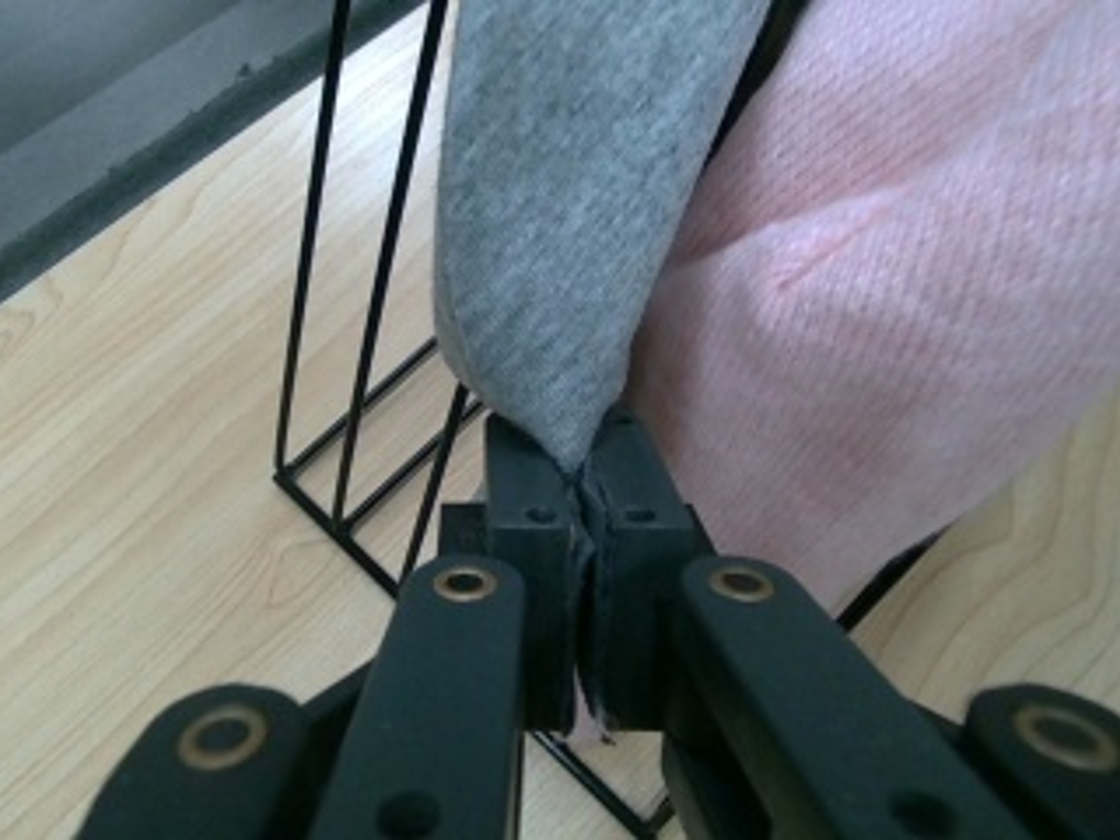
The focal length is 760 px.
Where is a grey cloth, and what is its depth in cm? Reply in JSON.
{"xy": [544, 215], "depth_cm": 7.8}
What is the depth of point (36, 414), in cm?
28.4
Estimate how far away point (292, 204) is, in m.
0.330
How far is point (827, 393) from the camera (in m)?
0.095
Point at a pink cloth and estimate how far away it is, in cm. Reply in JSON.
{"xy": [950, 239], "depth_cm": 8.3}
